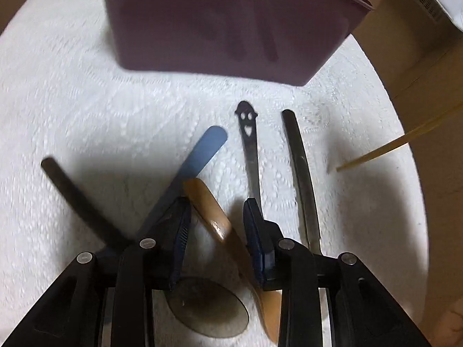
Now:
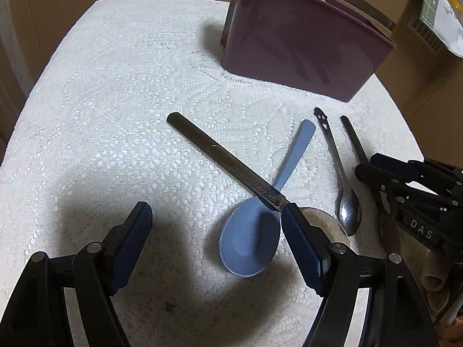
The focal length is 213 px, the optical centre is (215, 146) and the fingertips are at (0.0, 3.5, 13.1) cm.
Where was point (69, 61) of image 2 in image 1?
out of view
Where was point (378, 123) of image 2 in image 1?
[349, 112]
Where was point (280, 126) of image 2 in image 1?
[170, 141]
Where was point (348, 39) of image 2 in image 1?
[295, 0]
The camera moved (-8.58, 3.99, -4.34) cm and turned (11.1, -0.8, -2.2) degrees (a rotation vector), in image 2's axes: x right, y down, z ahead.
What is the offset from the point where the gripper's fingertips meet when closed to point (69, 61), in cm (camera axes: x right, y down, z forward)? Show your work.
In image 1: out of view, so can't triangulate
Depth: about 17.6 cm
Right of the camera: about -15.7 cm
Down from the camera: about -9.2 cm
Offset = (right, down, depth) - fingertips = (-15.7, -9.2, 17.6) - (0.0, 3.5, 13.1) = (-15.7, -12.7, 4.5) cm
If I closed now, would that point be between the fingertips? no
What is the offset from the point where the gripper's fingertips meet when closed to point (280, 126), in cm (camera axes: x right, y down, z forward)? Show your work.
In image 1: (170, 141)
Lens distortion: small
Corrected for the turn = (170, 141) rotated by (-11.1, 0.8, 2.2) degrees = (172, 181)
Disparity in x = 172 - 280 = -108 px
Pixels from centre = 172 - 215 = -43 px
Depth = (focal length * move right - pixels from centre * move ahead) / disparity = (213 * (-8.58) - (-43) * (-4.34)) / (-108) = (-1827.54 - 186.62) / (-108) = -2014.16 / (-108) = 18.6 cm
Right of the camera: about 5.9 cm
Down from the camera: about -1.8 cm
Offset = (right, down, depth) - fingertips = (5.9, -1.8, 18.6) - (0.0, 3.5, 13.1) = (5.9, -5.3, 5.5) cm
If I closed now, would that point be between the fingertips? no
